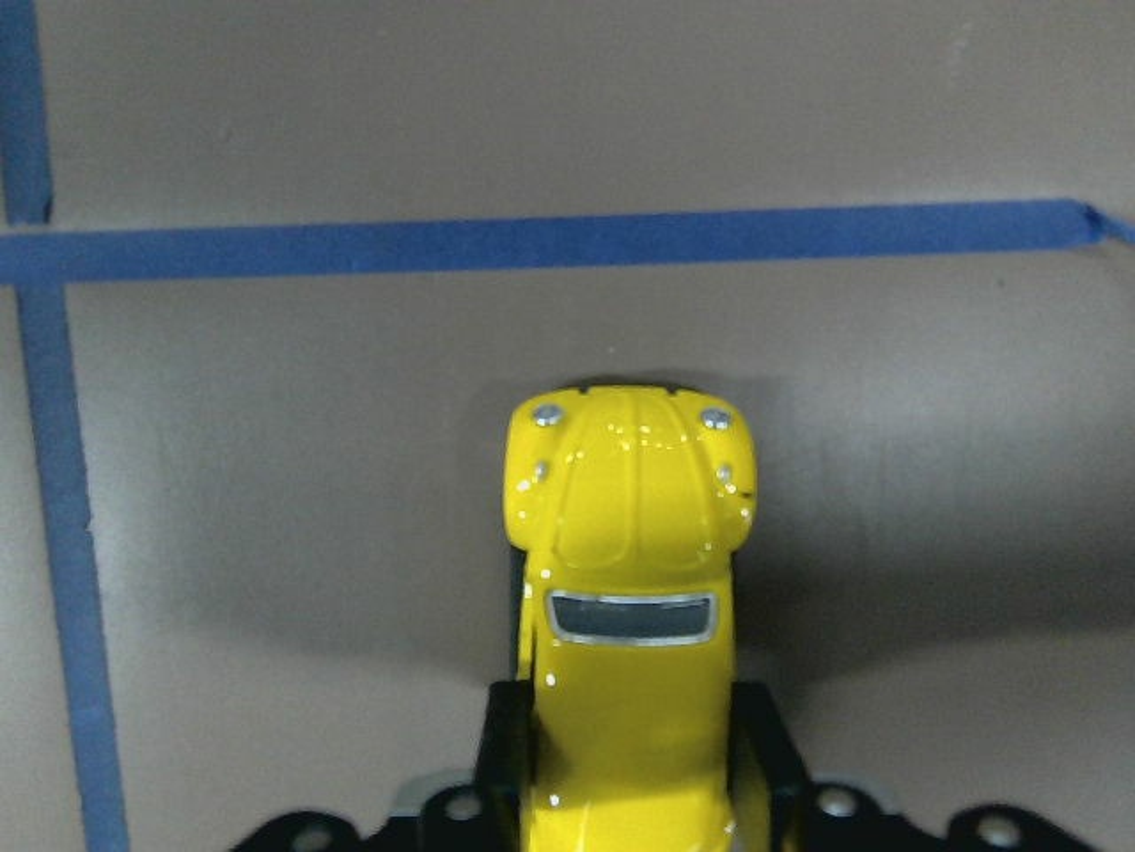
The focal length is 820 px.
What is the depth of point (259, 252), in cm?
16.9
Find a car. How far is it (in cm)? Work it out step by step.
Pixel: (630, 570)
Edges: (518, 618), (733, 618)
Size in the image = 733 − 518 = 215 px
Actual size ≈ 3.9 cm
Depth = focal length × actual size ÷ size in the image = 820 × 3.9 ÷ 215 = 14.9 cm
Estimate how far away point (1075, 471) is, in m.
0.176
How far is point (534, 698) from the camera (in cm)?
14.5
